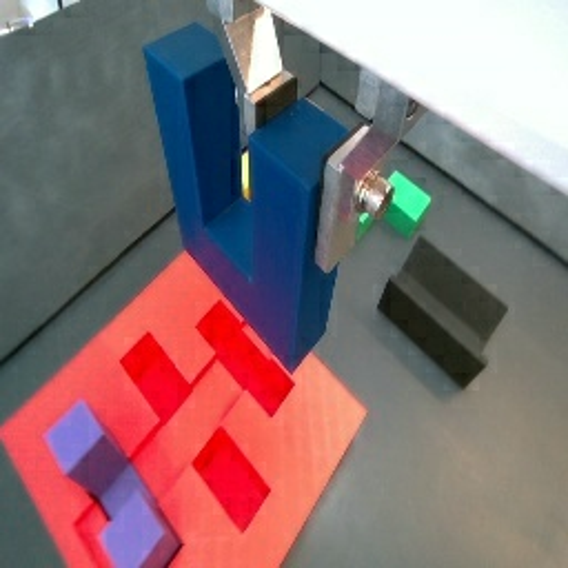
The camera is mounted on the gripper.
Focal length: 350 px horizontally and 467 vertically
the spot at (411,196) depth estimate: 18.9 in
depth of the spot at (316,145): 5.2 in
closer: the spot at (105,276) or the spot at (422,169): the spot at (105,276)
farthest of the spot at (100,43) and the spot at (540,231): the spot at (540,231)
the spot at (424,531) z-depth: 13.0 in
